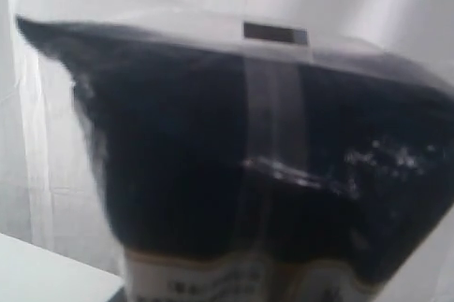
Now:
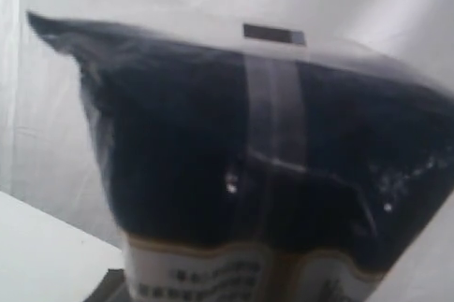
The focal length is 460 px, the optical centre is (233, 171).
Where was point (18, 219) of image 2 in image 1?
[62, 271]
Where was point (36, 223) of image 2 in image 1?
[79, 273]
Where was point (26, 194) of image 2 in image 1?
[68, 248]
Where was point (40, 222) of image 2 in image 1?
[82, 271]
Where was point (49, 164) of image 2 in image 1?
[84, 217]
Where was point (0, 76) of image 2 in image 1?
[32, 145]
